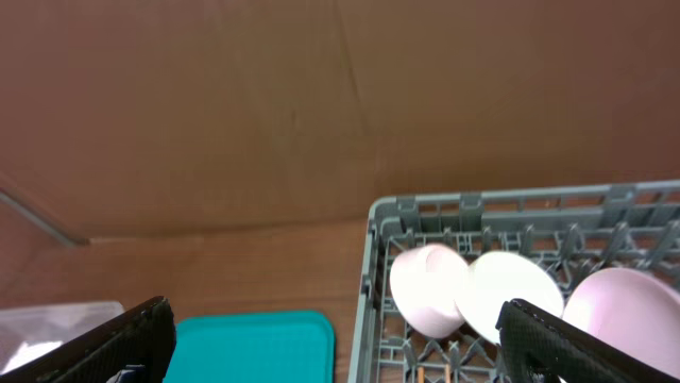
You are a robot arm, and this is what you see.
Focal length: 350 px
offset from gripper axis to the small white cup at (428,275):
right: 10.7 cm, down: 19.2 cm
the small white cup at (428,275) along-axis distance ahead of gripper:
26.1 cm
